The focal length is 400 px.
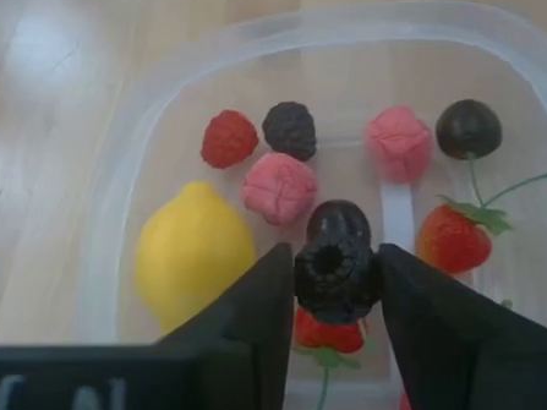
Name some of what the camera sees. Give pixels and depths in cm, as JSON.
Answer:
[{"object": "strawberry", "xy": [453, 235], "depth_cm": 14.0}, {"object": "dark cherry", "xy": [469, 129], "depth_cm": 15.4}, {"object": "dark berry", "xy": [337, 258], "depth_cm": 10.0}, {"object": "yellow lemon", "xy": [193, 252], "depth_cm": 13.9}]

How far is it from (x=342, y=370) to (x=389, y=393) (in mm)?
20

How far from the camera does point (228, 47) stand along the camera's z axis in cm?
23.4

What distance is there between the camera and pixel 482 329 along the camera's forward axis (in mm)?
60

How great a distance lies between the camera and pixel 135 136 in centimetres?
22.1

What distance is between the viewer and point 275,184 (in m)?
0.16

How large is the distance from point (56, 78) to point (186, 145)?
108mm

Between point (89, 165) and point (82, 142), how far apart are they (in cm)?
1.7

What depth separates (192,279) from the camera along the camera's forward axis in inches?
5.39

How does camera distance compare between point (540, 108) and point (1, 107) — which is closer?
point (540, 108)

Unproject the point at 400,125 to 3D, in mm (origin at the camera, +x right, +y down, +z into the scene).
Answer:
(52, -32, 158)

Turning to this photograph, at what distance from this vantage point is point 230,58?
0.23 meters

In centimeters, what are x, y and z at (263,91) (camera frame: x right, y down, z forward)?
(-0.5, -6.2, 21.5)

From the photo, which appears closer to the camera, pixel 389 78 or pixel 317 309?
pixel 317 309

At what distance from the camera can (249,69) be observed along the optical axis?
224 mm

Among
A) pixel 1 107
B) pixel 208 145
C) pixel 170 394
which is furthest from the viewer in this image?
pixel 1 107

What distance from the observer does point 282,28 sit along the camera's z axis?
0.23m

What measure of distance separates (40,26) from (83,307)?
0.669ft
